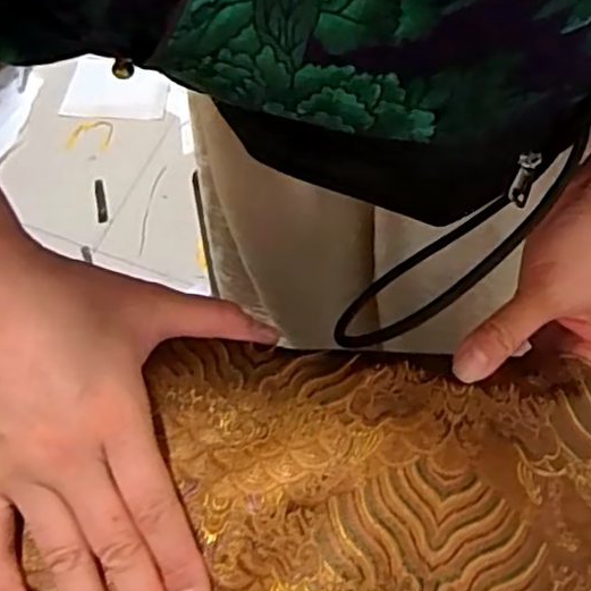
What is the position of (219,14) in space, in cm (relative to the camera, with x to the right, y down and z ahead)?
(-2.7, -10.2, 26.2)

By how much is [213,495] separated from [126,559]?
0.043 m

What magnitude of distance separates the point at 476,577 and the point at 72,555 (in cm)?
16.3

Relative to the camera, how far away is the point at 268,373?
341mm

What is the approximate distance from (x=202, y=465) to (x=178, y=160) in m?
1.208

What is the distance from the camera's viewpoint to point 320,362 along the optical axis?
342 millimetres

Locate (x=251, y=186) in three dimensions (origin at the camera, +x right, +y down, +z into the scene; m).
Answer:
(-0.035, -0.091, 0.609)

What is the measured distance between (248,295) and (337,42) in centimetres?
73.3

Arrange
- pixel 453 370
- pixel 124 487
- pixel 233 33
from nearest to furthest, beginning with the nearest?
pixel 233 33
pixel 124 487
pixel 453 370

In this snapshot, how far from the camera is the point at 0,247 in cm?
31.8

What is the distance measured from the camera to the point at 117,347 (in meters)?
0.319

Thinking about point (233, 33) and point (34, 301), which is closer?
point (233, 33)

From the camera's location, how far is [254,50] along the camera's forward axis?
0.273 m

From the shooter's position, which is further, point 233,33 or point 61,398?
point 61,398

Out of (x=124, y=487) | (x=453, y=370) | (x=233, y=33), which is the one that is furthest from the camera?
(x=453, y=370)

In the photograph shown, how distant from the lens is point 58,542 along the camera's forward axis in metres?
0.308

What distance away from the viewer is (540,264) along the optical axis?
1.075 feet

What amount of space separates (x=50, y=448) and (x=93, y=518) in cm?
3.3

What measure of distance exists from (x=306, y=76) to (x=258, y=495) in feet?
0.581

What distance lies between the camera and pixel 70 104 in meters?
1.506

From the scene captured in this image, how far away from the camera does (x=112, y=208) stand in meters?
1.445

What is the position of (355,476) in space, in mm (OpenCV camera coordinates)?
(27, 79, 322)
